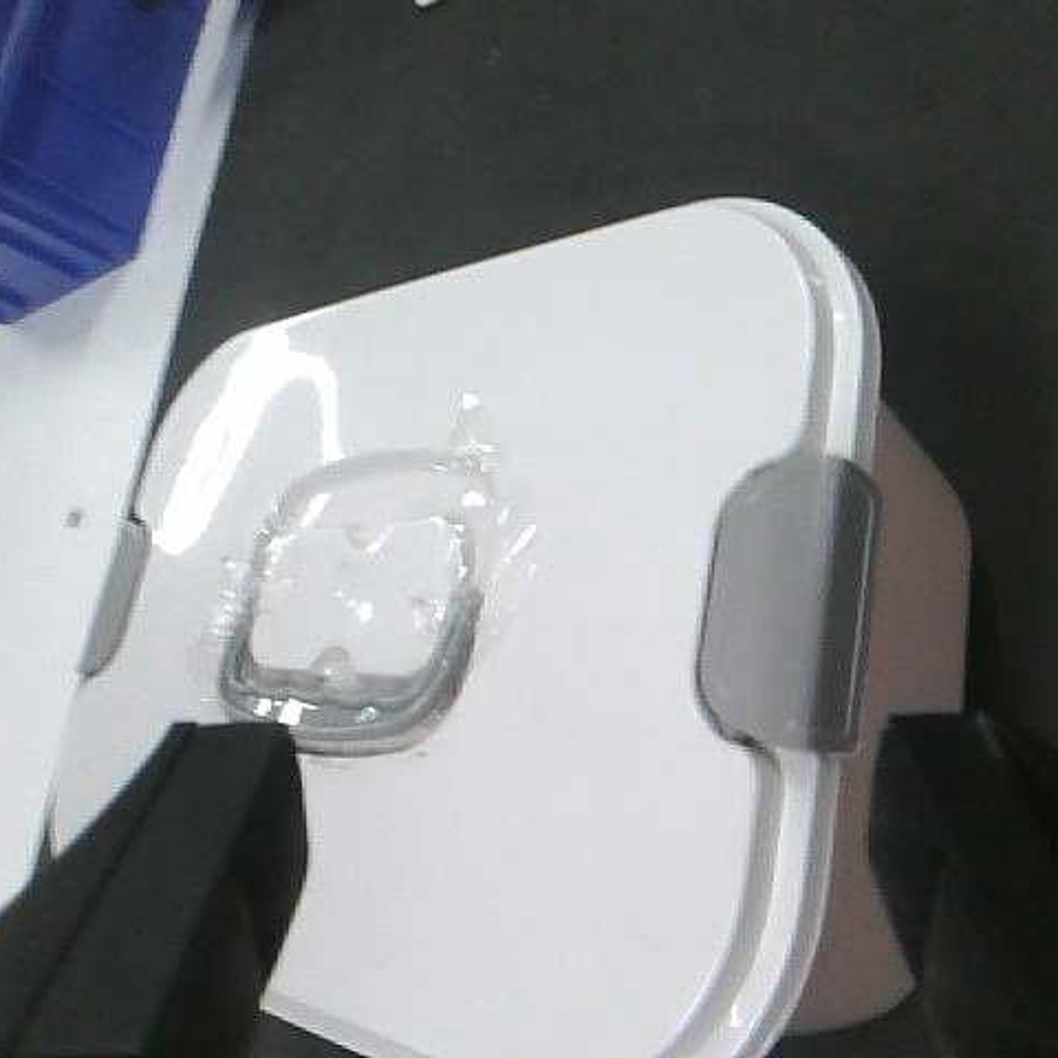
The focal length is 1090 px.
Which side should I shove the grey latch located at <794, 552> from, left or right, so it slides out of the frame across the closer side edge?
left

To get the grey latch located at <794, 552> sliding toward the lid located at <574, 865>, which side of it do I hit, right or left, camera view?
right

